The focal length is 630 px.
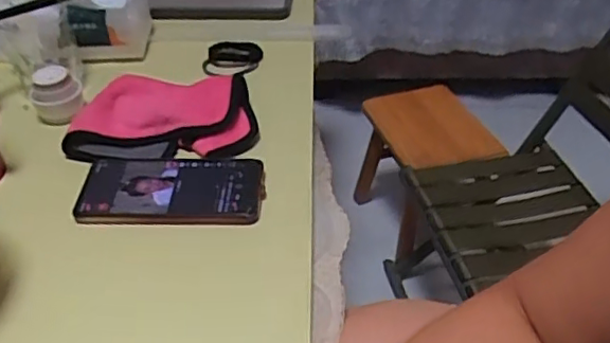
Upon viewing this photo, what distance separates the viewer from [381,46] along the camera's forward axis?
1486 mm

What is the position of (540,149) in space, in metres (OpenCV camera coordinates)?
(0.384, -0.035, 1.021)

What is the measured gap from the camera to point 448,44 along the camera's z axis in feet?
4.822

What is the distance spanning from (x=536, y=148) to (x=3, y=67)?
2.614 ft

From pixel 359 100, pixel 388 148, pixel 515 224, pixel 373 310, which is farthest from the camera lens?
pixel 359 100

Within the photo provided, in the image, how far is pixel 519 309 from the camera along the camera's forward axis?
374 millimetres

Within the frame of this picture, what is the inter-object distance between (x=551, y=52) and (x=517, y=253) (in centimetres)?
94.1

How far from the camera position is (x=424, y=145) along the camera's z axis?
1.402 meters

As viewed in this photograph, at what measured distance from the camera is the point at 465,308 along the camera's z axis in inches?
15.43

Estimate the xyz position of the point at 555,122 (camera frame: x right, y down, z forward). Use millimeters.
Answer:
(392, -77, 981)

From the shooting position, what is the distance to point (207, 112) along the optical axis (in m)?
0.666

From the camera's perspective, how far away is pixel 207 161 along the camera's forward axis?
1.950 feet

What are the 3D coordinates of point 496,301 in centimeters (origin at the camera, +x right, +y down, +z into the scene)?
(11.8, 8.0, 38.7)

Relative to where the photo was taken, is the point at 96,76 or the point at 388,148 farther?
the point at 388,148

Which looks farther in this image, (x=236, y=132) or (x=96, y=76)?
(x=96, y=76)

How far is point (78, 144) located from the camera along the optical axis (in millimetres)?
621

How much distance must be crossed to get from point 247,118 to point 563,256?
0.364m

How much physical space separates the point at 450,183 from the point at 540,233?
0.153 metres

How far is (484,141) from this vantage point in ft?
4.837

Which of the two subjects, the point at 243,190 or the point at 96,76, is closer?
the point at 243,190

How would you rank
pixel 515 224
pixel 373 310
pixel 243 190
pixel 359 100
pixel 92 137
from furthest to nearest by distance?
pixel 359 100, pixel 515 224, pixel 92 137, pixel 243 190, pixel 373 310

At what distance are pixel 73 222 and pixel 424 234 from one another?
702mm

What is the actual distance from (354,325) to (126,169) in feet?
0.887
